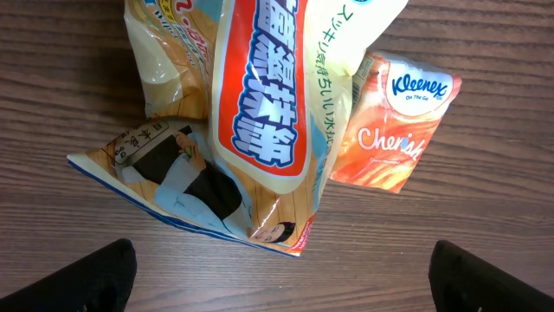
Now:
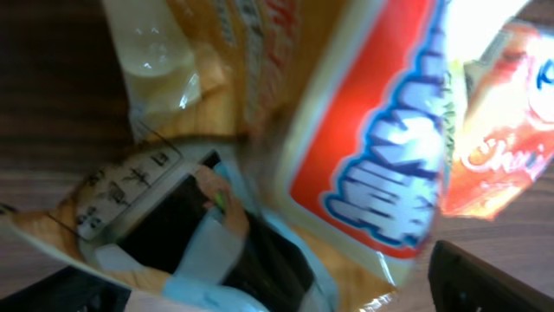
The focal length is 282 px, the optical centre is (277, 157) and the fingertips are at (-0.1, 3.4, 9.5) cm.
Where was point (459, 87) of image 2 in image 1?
[346, 94]
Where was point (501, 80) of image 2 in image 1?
[370, 89]
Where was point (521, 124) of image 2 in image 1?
[388, 117]
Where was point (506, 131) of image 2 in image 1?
[379, 122]
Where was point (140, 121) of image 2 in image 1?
[150, 111]
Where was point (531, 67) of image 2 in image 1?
[386, 81]
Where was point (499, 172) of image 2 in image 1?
[380, 150]
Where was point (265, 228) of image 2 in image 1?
[217, 170]
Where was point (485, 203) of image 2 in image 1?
[386, 179]
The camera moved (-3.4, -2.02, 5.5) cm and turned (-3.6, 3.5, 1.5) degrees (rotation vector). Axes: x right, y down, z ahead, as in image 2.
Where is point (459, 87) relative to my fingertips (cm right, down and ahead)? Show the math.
Match in image 1: (346, 94)
Lens distortion: small
Corrected for the turn = (346, 94) rotated by (3.6, -3.5, -1.5) degrees = (327, 74)
Parallax in x = 327 − 459 = -132 px
Pixels from centre = 327 − 277 = 50 px
Depth = (focal length × move right − pixels from centre × move ahead) / parallax = (282 × (-3.4) − 50 × 5.5) / (-132) = (-958.8 − 275) / (-132) = -1233.8 / (-132) = 9.3 cm
Right of the camera = (x − centre x) × depth / focal length = (459 − 277) × 9.3 / 282 = 6.0 cm
Down from the camera = (y − centre y) × depth / focal length = (87 − 157) × 9.3 / 282 = -2.3 cm
Offset = (right, down, depth) − fingertips = (6.0, -2.3, 9.3) − (-0.1, 3.4, 9.5) = (6.1, -5.7, -0.2) cm
Would the fingertips close on that exact spot? no
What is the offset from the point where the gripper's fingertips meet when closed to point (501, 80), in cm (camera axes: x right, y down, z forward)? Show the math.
Match in image 1: (370, 89)
Lens distortion: small
Corrected for the turn = (370, 89) rotated by (3.6, -3.5, -1.5) degrees = (351, 69)
Parallax in x = 351 − 501 = -150 px
Pixels from centre = 351 − 277 = 74 px
Depth = (focal length × move right − pixels from centre × move ahead) / parallax = (282 × (-3.4) − 74 × 5.5) / (-150) = (-958.8 − 407) / (-150) = -1365.8 / (-150) = 9.1 cm
Right of the camera = (x − centre x) × depth / focal length = (501 − 277) × 9.1 / 282 = 7.2 cm
Down from the camera = (y − centre y) × depth / focal length = (80 − 157) × 9.1 / 282 = -2.5 cm
Offset = (right, down, depth) − fingertips = (7.2, -2.5, 9.1) − (-0.1, 3.4, 9.5) = (7.3, -5.9, -0.4) cm
Would the fingertips close on that exact spot? no
